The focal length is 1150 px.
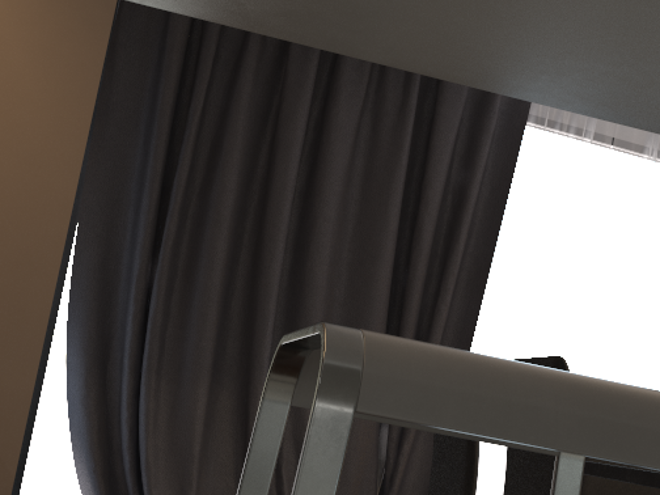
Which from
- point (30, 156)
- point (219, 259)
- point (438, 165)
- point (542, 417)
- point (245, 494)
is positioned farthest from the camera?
point (438, 165)

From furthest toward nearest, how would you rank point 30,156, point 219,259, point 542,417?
1. point 219,259
2. point 30,156
3. point 542,417

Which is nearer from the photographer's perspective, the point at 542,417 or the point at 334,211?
the point at 542,417

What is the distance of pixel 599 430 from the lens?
0.84 meters

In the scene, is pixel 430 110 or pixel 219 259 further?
pixel 430 110

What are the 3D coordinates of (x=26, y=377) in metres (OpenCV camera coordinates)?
(-0.91, 0.39, 3.48)

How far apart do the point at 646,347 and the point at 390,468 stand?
5.16 ft

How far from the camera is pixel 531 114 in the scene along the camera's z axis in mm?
5973

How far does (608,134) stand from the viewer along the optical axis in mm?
6067

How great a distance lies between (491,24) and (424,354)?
29cm

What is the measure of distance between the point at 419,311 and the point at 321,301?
51 centimetres

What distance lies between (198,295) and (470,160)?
4.95 ft

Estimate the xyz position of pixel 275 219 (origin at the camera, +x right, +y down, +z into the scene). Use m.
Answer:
(-0.24, -0.13, 5.25)

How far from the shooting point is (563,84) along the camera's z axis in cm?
73

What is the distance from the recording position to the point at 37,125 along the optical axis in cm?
358

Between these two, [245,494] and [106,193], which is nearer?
[245,494]

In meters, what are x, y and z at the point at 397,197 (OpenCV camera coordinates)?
(0.32, -0.24, 5.49)

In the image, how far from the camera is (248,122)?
5.33 m

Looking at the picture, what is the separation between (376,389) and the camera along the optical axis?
82 cm

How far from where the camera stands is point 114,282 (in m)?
5.26

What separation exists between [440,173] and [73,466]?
2.20 meters

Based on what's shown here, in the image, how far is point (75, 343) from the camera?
5149 mm

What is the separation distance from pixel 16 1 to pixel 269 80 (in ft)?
6.40
